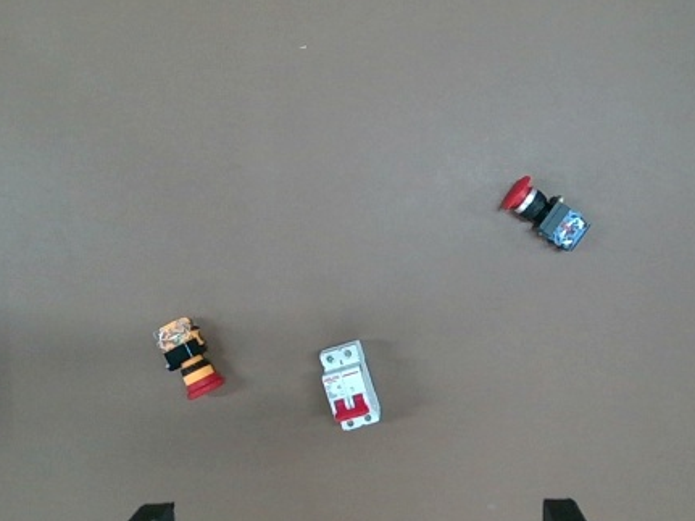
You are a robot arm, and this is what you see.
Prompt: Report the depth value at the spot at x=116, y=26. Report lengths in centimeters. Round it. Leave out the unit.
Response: 63

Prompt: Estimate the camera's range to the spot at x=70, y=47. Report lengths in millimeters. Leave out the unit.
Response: 640

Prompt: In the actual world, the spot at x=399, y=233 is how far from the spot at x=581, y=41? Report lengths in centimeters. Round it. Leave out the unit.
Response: 25

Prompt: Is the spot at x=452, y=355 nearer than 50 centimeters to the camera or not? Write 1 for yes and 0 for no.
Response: 0

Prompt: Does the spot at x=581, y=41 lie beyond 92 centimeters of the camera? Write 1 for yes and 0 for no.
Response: 0

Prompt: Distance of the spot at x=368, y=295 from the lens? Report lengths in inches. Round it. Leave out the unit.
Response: 24

